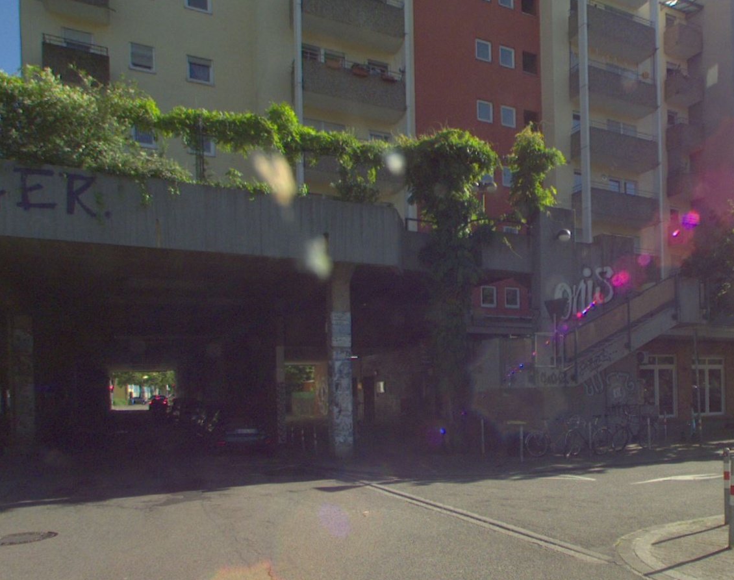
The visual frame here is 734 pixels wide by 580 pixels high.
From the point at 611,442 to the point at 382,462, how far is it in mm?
6026

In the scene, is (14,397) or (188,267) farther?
(14,397)

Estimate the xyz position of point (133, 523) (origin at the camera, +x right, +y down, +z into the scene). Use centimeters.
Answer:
(-323, 331, 939)

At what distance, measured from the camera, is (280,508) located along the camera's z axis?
32.5ft

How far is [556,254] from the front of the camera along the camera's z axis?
1750 centimetres

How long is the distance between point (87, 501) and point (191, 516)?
3514mm

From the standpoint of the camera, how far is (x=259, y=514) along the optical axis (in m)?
9.35

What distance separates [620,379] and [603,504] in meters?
10.2

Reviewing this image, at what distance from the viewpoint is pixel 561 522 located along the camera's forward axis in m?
7.21

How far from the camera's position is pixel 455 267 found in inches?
671

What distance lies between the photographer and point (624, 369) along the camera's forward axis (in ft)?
58.2

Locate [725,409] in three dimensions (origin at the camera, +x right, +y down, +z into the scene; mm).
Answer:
(15862, 5006, 24978)

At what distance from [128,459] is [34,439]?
293cm

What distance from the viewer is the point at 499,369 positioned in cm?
1614

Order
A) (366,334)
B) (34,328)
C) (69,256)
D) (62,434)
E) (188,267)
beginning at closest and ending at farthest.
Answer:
(69,256) < (188,267) < (34,328) < (366,334) < (62,434)

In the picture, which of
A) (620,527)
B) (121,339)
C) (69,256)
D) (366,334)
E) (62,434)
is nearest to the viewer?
(620,527)

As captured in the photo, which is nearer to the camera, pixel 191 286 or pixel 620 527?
pixel 620 527

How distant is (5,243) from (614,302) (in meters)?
14.8

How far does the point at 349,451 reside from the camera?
16424 mm

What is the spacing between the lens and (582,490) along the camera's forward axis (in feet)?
31.5

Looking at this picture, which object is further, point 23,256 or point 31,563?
point 23,256

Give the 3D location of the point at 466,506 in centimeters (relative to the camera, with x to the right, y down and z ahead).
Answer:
(148, 314, 888)

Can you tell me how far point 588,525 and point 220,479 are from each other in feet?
31.7
